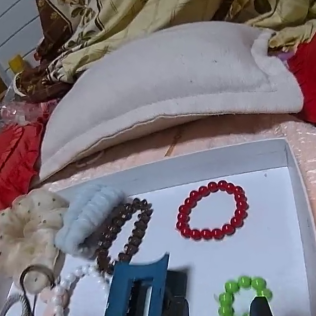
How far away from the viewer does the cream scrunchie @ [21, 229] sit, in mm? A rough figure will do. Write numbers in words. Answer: three hundred four millimetres
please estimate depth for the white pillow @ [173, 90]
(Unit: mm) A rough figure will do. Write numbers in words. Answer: three hundred twenty-five millimetres
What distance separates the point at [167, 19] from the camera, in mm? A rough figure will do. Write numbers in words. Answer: six hundred eighty-three millimetres
